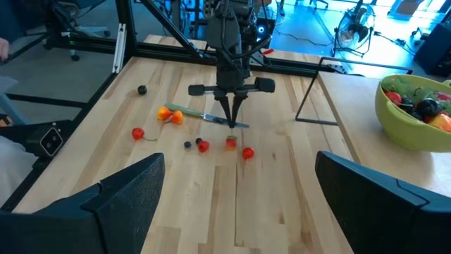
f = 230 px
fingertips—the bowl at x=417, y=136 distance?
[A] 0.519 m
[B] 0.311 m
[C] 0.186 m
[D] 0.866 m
B
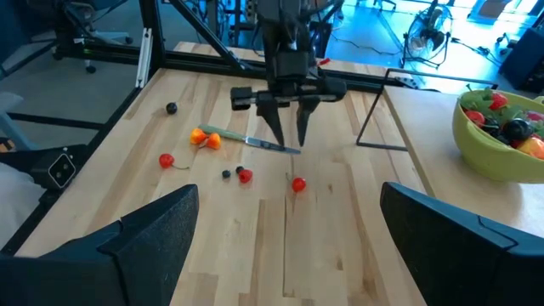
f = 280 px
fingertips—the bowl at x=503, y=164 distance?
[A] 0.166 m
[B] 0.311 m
B
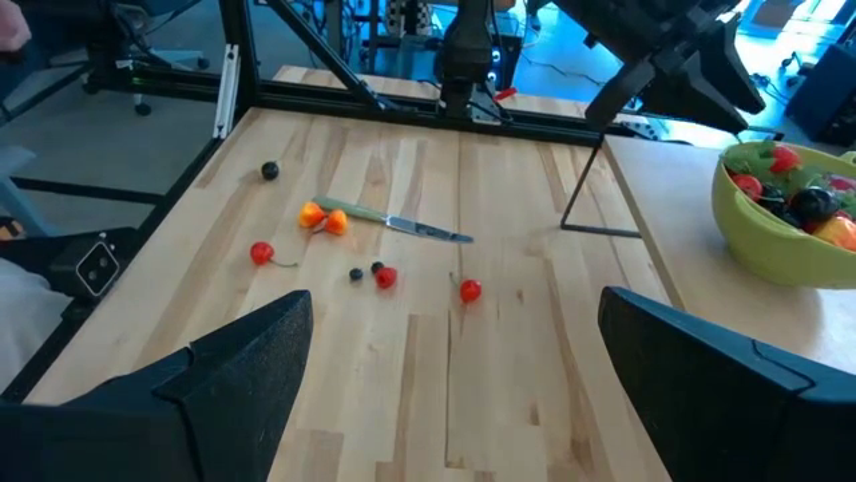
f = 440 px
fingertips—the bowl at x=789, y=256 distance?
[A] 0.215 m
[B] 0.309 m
B
